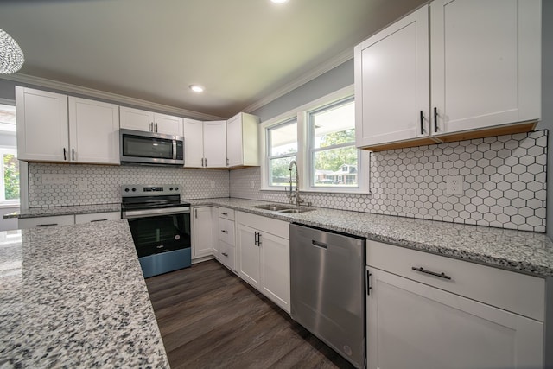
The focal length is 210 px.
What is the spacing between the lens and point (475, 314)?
91 centimetres

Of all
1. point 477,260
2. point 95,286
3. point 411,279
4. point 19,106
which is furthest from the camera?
point 19,106

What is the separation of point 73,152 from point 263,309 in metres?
2.81

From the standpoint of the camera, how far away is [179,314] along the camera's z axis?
1.95 meters

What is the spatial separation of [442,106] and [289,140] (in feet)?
6.11

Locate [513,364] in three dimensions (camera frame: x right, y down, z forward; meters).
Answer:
(0.94, 0.71, 0.84)

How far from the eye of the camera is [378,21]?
170cm

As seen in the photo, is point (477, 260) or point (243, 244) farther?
point (243, 244)

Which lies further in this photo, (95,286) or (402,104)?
(402,104)

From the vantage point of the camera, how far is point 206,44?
195 centimetres

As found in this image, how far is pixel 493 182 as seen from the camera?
130cm

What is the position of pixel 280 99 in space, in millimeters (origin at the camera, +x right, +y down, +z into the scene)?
(54, -1175, 2939)

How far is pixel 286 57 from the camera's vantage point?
2164mm

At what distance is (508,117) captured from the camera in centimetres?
105

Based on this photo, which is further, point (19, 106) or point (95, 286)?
point (19, 106)

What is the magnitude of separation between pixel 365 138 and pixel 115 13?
210cm

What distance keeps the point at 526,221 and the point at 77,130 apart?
4129 mm

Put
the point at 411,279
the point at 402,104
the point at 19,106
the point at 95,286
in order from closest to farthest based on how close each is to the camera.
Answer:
the point at 95,286, the point at 411,279, the point at 402,104, the point at 19,106

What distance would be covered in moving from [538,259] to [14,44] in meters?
2.56

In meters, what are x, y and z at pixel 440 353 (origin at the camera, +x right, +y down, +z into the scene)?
(0.78, 0.81, 1.01)

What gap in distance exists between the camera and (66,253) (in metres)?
0.84

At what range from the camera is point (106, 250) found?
88 centimetres

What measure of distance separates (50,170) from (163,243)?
1.61 meters
